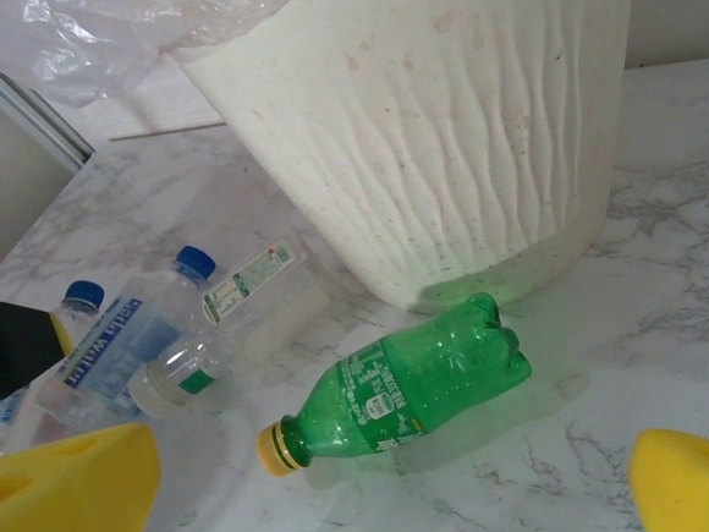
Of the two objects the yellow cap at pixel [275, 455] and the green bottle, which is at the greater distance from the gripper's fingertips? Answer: the yellow cap
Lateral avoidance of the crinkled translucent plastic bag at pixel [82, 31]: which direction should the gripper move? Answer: right
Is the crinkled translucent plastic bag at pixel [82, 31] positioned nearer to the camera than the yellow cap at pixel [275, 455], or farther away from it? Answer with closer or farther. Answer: closer
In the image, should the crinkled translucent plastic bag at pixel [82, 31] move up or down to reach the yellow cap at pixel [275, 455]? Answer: down
